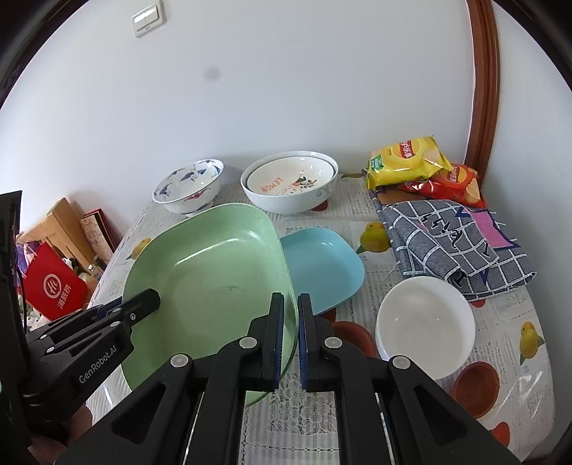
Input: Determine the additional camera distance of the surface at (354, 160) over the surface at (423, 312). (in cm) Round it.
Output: 29
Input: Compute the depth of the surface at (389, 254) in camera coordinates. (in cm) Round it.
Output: 33
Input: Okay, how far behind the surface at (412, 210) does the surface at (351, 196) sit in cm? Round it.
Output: 12
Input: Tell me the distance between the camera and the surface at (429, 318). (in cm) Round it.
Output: 22
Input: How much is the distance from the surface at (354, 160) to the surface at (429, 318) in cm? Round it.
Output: 42
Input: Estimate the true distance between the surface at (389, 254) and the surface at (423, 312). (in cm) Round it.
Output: 12
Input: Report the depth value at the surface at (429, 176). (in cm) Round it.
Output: 35
